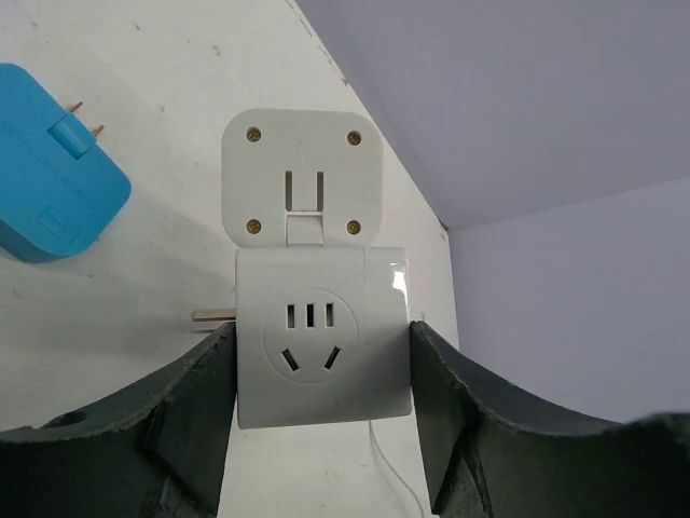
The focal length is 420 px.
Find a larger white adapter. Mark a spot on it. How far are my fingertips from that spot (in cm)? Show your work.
Where the fingertips would meet: at (328, 331), depth ≈ 14.8 cm
Larger white adapter: at (325, 342), depth ≈ 13.6 cm
Forward = object depth − fingertip depth = 13.6 − 14.8 = -1.2 cm
Right of the fingertips ≈ -0.1 cm
Down from the fingertips ≈ 0.1 cm
Distance = √(forward² + right² + down²) = √((-1.2)² + (-0.1)² + 0.1²) = 1.2 cm
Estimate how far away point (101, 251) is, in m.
0.188
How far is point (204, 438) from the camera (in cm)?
10.6
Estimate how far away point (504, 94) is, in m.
0.570
